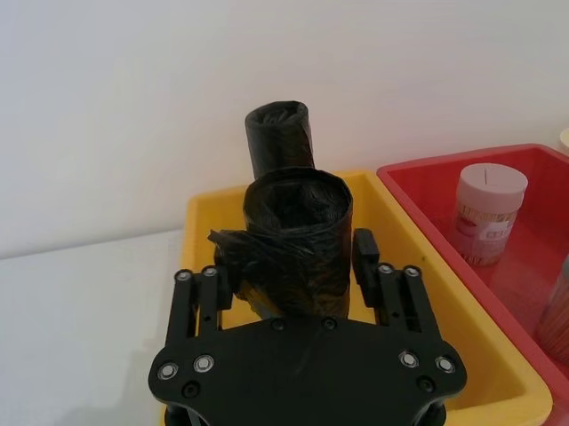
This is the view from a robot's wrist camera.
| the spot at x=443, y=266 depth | 24 cm |
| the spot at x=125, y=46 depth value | 33 cm |
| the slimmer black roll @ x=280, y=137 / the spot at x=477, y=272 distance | 25 cm |
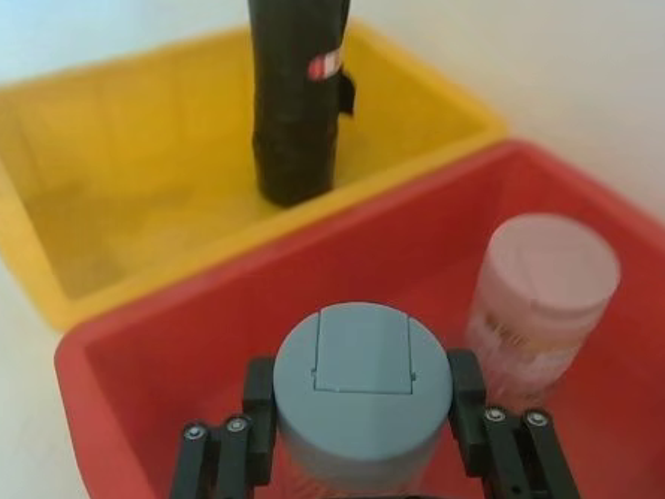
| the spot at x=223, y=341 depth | 24 cm |
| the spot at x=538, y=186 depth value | 28 cm |
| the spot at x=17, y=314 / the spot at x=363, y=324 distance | 20 cm |
